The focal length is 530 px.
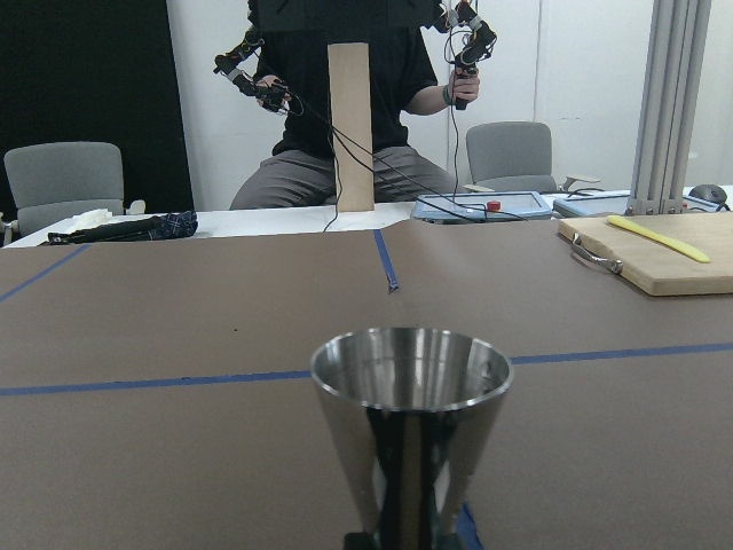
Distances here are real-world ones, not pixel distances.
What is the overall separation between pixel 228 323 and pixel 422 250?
10.94 inches

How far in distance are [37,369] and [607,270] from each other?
529 millimetres

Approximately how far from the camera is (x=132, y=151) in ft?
7.691

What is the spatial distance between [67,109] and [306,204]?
1370mm

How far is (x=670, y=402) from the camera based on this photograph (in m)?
0.327

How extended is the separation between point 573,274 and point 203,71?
2246 mm

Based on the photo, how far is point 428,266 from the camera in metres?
0.595

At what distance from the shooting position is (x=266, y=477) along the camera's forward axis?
28.0 centimetres

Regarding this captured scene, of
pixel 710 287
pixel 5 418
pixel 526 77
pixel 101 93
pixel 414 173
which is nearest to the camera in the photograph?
pixel 5 418

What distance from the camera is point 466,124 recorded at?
257.9 cm

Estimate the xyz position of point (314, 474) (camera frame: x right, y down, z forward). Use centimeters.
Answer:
(-2.8, 10.4, 28.0)

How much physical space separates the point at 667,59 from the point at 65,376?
747 millimetres

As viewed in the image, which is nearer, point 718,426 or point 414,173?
point 718,426

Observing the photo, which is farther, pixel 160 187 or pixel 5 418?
pixel 160 187

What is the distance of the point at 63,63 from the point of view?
2.207 metres

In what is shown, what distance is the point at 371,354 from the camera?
204mm

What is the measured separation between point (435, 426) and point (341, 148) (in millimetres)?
1210

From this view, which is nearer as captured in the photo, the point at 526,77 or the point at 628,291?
the point at 628,291

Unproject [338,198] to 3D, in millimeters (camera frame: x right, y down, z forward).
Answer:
(-71, -195, 1311)

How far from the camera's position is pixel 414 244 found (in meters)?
0.680

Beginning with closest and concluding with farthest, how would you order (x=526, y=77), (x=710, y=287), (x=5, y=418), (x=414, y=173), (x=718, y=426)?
1. (x=718, y=426)
2. (x=5, y=418)
3. (x=710, y=287)
4. (x=414, y=173)
5. (x=526, y=77)

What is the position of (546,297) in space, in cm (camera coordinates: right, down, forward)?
(16.8, 1.8, 49.7)

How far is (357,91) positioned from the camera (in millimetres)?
1268
